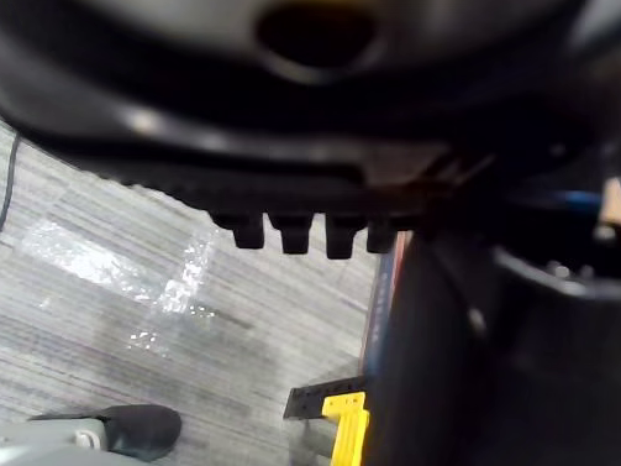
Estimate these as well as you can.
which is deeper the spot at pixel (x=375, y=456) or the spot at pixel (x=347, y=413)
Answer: the spot at pixel (x=347, y=413)
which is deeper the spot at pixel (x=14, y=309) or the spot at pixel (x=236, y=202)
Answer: the spot at pixel (x=14, y=309)
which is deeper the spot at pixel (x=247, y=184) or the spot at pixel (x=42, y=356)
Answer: the spot at pixel (x=42, y=356)
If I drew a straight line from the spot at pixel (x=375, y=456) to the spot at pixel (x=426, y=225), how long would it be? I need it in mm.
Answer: 39 mm
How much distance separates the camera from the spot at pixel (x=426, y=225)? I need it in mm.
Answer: 58 mm
